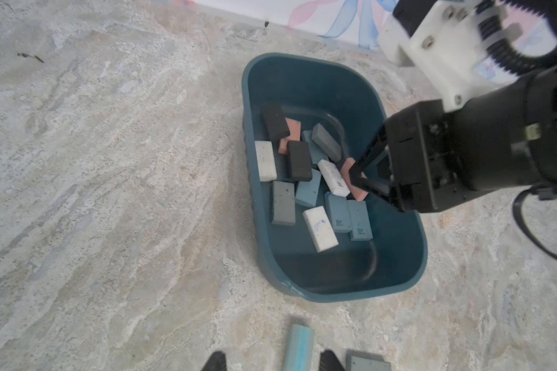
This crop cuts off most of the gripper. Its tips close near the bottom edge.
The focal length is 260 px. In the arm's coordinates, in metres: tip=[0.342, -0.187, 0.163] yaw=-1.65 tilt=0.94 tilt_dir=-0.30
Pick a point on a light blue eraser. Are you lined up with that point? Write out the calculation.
Light blue eraser: at (296, 364)
Spot straight below the gripper: (224, 350)
Gap right in the image ≈ 0.061 m
Gap up in the image ≈ -0.011 m
Image right, in the arm's axes = (cos(yaw), sin(yaw)) = (cos(-1.65), sin(-1.65)) = (-0.079, -0.997)
Image up, in the arm's axes = (-sin(yaw), cos(yaw)) = (0.997, -0.079)
Move = gap right × image right + gap up × image up = 0.061 × (-0.079, -0.997) + (-0.011) × (0.997, -0.079) = (-0.016, -0.060) m
New position = tip + move = (0.342, -0.187) + (-0.016, -0.060) = (0.326, -0.247) m
Length of the move = √((-0.016)² + (-0.060)²) = 0.062 m
Lined up (within 0.02 m)? 0.062 ≥ 0.02, so no
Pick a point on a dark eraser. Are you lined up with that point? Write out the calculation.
Dark eraser: at (273, 115)
Spot straight below the gripper: (224, 350)
Gap right in the image ≈ 0.036 m
Gap up in the image ≈ 0.234 m
Image right, in the arm's axes = (cos(yaw), sin(yaw)) = (cos(-1.65), sin(-1.65)) = (-0.079, -0.997)
Image up, in the arm's axes = (-sin(yaw), cos(yaw)) = (0.997, -0.079)
Move = gap right × image right + gap up × image up = 0.036 × (-0.079, -0.997) + 0.234 × (0.997, -0.079) = (0.230, -0.054) m
New position = tip + move = (0.342, -0.187) + (0.230, -0.054) = (0.572, -0.241) m
Length of the move = √(0.230² + (-0.054)²) = 0.236 m
Lined up (within 0.02 m)? 0.236 ≥ 0.02, so no
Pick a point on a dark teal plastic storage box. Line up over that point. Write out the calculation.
Dark teal plastic storage box: at (322, 92)
Spot straight below the gripper: (224, 350)
Gap right in the image ≈ 0.096 m
Gap up in the image ≈ 0.271 m
Image right, in the arm's axes = (cos(yaw), sin(yaw)) = (cos(-1.65), sin(-1.65)) = (-0.079, -0.997)
Image up, in the arm's axes = (-sin(yaw), cos(yaw)) = (0.997, -0.079)
Move = gap right × image right + gap up × image up = 0.096 × (-0.079, -0.997) + 0.271 × (0.997, -0.079) = (0.263, -0.117) m
New position = tip + move = (0.342, -0.187) + (0.263, -0.117) = (0.605, -0.304) m
Length of the move = √(0.263² + (-0.117)²) = 0.288 m
Lined up before the move (within 0.02 m)? 0.288 ≥ 0.02, so no
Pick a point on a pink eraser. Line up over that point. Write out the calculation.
Pink eraser: at (294, 125)
Spot straight below the gripper: (224, 350)
Gap right in the image ≈ 0.063 m
Gap up in the image ≈ 0.231 m
Image right, in the arm's axes = (cos(yaw), sin(yaw)) = (cos(-1.65), sin(-1.65)) = (-0.079, -0.997)
Image up, in the arm's axes = (-sin(yaw), cos(yaw)) = (0.997, -0.079)
Move = gap right × image right + gap up × image up = 0.063 × (-0.079, -0.997) + 0.231 × (0.997, -0.079) = (0.225, -0.081) m
New position = tip + move = (0.342, -0.187) + (0.225, -0.081) = (0.567, -0.268) m
Length of the move = √(0.225² + (-0.081)²) = 0.239 m
Lined up before the move (within 0.02 m)? 0.239 ≥ 0.02, so no
